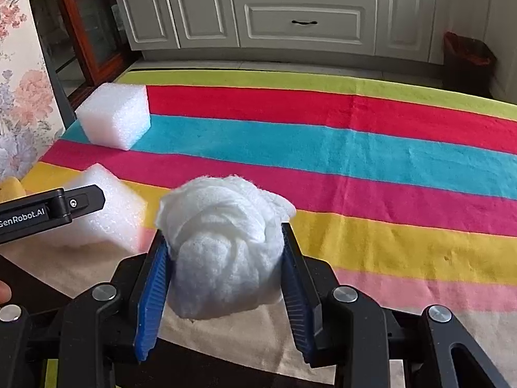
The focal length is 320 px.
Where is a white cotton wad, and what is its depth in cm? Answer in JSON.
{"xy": [220, 225], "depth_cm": 10.6}
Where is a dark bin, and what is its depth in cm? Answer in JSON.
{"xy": [468, 59], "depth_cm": 102.6}
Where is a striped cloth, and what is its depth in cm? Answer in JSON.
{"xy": [450, 171], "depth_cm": 24.5}
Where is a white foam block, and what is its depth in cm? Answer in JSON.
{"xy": [113, 115], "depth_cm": 32.1}
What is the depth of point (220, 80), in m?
0.427
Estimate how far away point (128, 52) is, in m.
2.113
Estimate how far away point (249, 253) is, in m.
0.102
